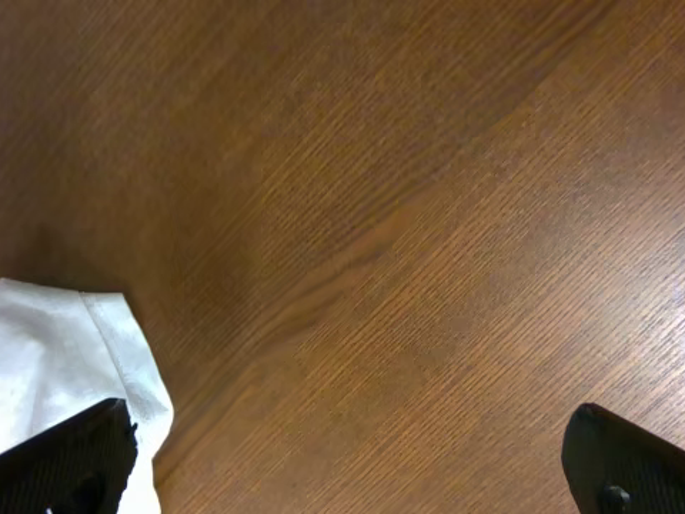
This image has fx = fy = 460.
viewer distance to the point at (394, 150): 9 in
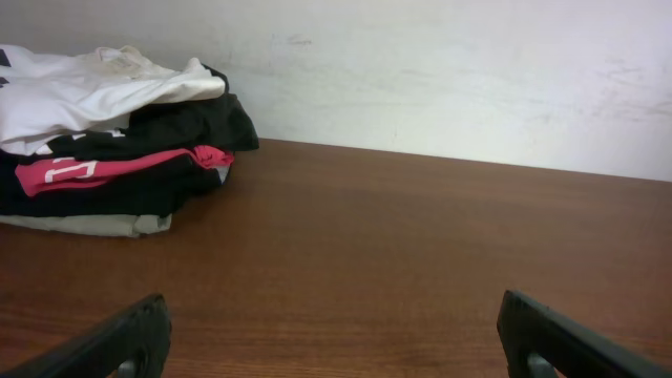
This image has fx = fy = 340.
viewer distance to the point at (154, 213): 14 in
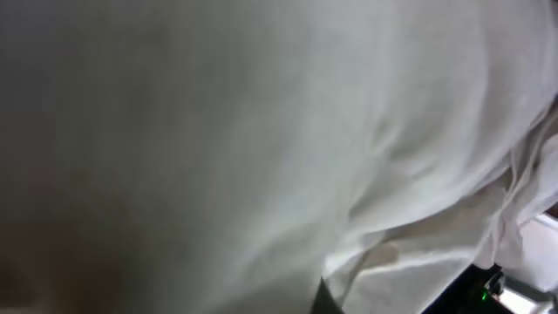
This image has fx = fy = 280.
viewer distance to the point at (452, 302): 16 in
